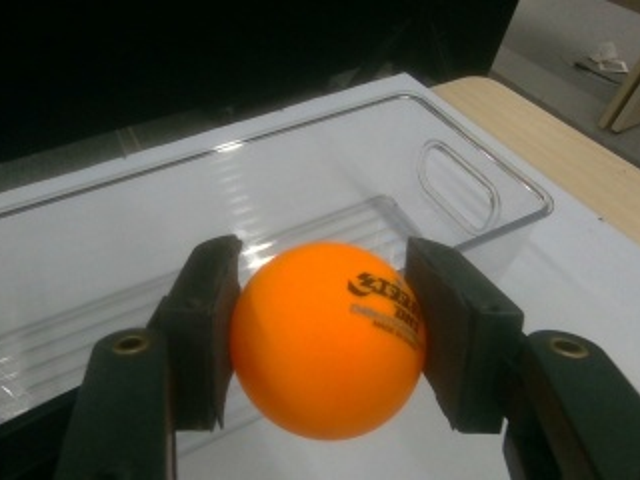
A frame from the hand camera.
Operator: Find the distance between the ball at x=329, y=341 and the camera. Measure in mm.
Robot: 74 mm
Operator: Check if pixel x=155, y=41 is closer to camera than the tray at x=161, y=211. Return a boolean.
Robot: false
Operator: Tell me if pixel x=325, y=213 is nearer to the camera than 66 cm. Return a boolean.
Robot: true
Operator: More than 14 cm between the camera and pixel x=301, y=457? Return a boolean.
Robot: true
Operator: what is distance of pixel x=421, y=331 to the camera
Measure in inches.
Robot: 3.3 in
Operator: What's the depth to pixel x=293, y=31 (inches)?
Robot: 46.9 in
